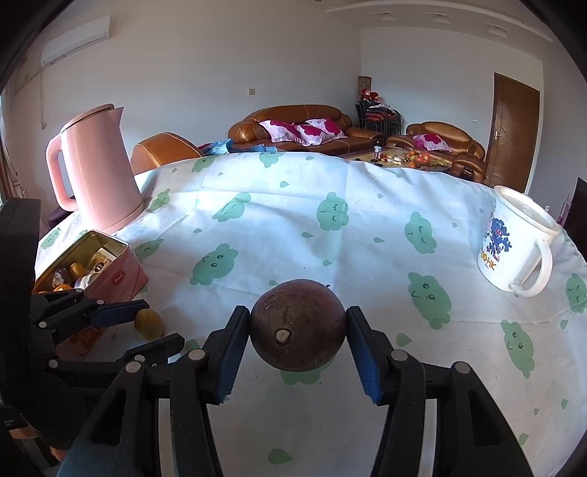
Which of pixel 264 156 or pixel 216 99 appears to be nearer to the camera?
pixel 264 156

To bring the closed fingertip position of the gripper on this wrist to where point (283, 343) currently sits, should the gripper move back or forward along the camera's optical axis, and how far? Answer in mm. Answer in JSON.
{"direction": "back", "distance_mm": 36}

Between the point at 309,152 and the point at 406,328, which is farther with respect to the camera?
the point at 309,152

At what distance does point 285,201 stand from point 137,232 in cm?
24.2

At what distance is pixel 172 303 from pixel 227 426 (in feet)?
0.411

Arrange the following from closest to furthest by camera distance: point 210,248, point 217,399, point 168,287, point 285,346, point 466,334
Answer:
point 217,399, point 285,346, point 466,334, point 168,287, point 210,248

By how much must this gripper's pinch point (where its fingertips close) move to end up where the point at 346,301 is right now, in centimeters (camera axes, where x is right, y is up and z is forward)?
(4.1, -0.5, 5.6)

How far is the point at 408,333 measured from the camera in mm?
154

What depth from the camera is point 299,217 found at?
0.291m

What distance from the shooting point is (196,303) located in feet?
0.615

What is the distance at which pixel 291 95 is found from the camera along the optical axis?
2662 mm

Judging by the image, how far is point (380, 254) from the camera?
23.3 cm

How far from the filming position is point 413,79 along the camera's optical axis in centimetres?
266.5

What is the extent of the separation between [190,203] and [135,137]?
224.1cm

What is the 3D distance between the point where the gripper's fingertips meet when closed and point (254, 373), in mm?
56

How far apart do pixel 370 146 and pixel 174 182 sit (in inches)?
118.92

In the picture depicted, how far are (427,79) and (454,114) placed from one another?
2.544ft

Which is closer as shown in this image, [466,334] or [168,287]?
[466,334]

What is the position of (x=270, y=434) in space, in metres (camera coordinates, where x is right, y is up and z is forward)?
(-0.015, -0.110, 0.103)

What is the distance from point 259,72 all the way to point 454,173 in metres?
2.796

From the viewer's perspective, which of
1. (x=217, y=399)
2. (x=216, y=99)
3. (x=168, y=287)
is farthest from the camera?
(x=216, y=99)

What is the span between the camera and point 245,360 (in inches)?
5.72

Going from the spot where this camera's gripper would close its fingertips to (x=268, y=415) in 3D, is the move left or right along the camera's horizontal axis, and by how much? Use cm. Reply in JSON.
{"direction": "left", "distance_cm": 1.9}

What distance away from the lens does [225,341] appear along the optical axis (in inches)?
3.35

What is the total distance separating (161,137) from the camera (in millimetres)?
1126

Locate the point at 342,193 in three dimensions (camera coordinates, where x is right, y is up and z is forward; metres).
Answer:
(0.065, 0.083, 0.304)

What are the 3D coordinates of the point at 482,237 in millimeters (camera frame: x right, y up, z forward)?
(260, 22, 235)
